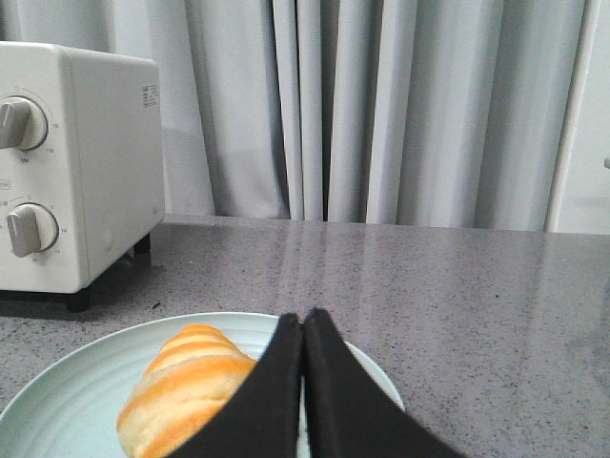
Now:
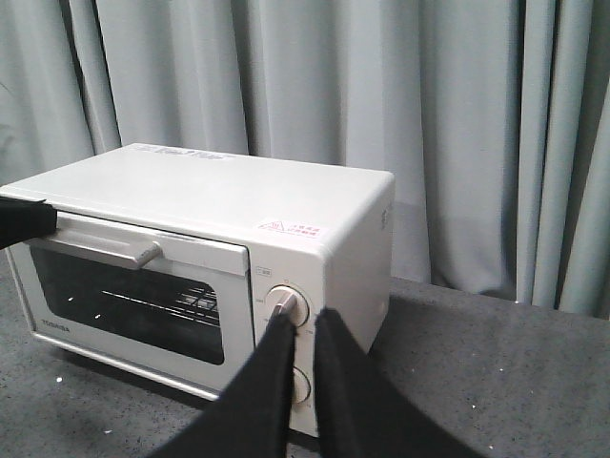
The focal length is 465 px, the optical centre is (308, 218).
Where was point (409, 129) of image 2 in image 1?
[179, 58]
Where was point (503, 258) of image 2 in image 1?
[277, 184]
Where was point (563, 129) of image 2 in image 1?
[310, 56]
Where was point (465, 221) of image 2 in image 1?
[241, 153]
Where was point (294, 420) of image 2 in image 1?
[41, 276]
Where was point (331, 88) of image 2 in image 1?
[96, 21]
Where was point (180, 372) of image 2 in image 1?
out of view
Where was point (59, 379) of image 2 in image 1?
out of view
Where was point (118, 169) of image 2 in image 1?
out of view
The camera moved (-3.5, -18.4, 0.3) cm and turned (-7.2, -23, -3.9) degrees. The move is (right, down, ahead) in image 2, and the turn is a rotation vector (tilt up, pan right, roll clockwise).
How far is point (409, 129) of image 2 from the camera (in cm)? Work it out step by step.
Same point in image 1: (179, 58)
Lens distortion: small
Without the rotation = (179, 58) rotated by (7.2, 23, 3.9) degrees = (381, -9)
Shift in y = -9 − 129 = -138 px
Pixels from centre = -9 − 218 = -227 px
Depth = (focal length × move down − pixels from centre × move ahead) ÷ shift = (465 × (-18.4) − (-227) × 0.3) ÷ (-138) = (-8556 − (-68.1)) ÷ (-138) = -8487.9 ÷ (-138) = 61.5 cm
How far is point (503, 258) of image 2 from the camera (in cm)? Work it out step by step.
Same point in image 1: (277, 184)
Lens distortion: small
Without the rotation = (277, 184) rotated by (7.2, 23, 3.9) degrees = (476, 124)
Shift in y = 124 − 258 = -134 px
Pixels from centre = 124 − 218 = -94 px
Depth = (focal length × move down − pixels from centre × move ahead) ÷ shift = (465 × (-18.4) − (-94) × 0.3) ÷ (-134) = (-8556 − (-28.2)) ÷ (-134) = -8527.8 ÷ (-134) = 63.6 cm
